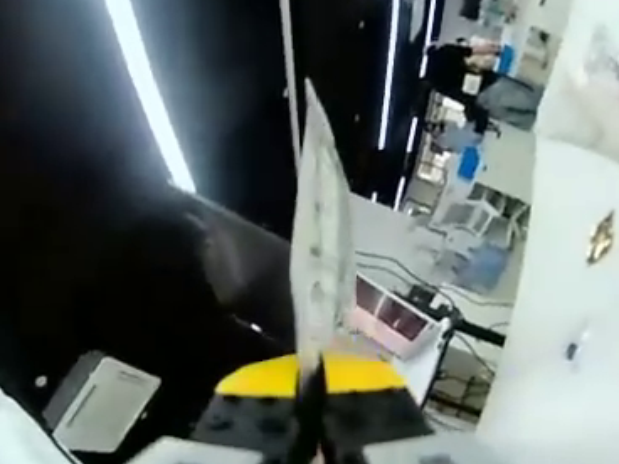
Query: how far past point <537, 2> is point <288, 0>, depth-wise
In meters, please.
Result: 0.97 m
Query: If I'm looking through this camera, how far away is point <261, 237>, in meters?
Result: 0.64 m
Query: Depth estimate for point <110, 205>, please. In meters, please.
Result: 2.16 m
